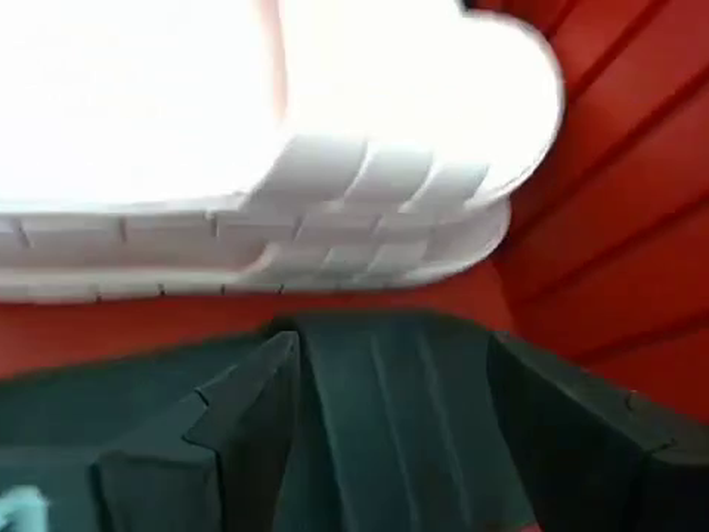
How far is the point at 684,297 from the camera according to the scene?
15.3cm

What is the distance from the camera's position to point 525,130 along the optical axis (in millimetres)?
168

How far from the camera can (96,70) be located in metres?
0.139

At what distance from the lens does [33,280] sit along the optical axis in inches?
6.39

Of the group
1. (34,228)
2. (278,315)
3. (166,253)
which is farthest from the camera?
(278,315)

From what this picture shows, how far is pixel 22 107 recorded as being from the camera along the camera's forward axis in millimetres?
129

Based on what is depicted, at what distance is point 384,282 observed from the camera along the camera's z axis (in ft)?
0.725

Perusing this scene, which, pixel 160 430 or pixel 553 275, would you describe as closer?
pixel 160 430

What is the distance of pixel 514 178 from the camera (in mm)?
166

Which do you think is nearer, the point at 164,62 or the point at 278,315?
the point at 164,62

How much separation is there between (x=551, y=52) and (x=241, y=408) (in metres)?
0.183

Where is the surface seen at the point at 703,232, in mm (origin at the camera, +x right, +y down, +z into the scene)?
(106, -10, 144)

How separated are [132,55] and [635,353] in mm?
198

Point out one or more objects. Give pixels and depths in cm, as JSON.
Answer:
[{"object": "pink slide", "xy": [211, 148], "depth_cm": 13.9}]

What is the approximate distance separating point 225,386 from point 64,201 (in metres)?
0.084

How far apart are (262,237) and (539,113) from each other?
4.30 inches

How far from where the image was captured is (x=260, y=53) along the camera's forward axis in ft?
0.506

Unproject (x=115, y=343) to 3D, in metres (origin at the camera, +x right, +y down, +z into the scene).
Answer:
(-0.098, 0.032, 0.193)
